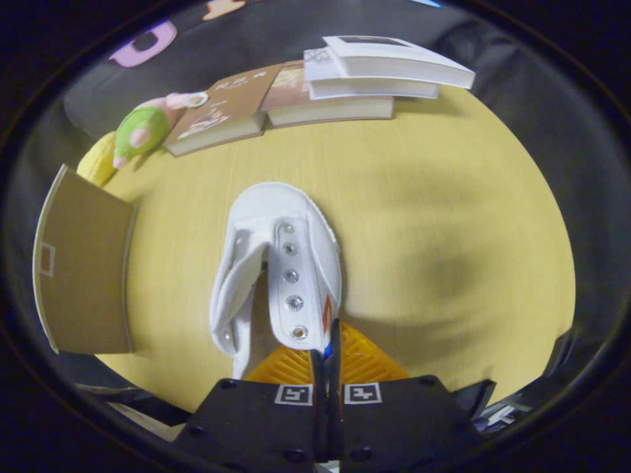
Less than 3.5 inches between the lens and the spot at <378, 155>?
nope
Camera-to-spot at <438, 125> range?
8.6 inches
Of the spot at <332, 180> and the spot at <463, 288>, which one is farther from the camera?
the spot at <332, 180>
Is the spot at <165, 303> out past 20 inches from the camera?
nope
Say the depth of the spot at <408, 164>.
8.3 inches
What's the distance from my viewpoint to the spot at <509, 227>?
6.7 inches
